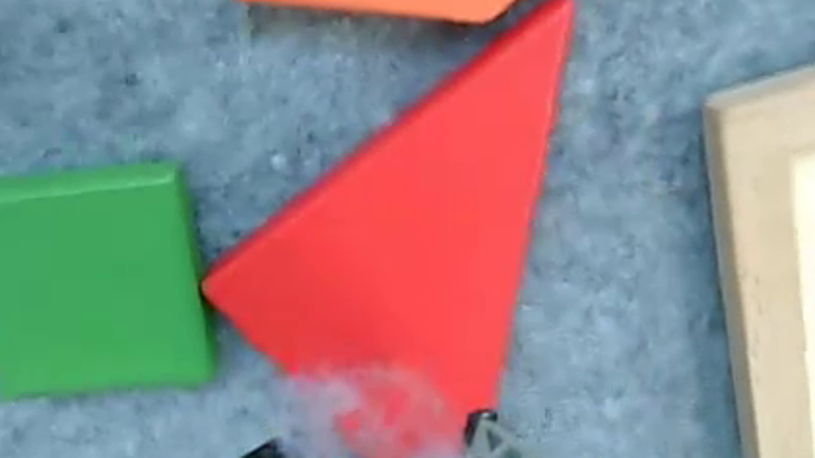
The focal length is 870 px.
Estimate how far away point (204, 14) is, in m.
0.122
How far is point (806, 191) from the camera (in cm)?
13.2
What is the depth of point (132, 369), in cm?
13.8
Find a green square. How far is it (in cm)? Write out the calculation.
Pixel: (80, 280)
Edges: (67, 172), (89, 392)
Apparent span = sqrt((89 - 67)**2 + (392 - 172)**2) = 221 px
True span ~ 3.5 cm
Distance = focal length * true span / apparent span = 870 * 3.5 / 221 = 13.8 cm
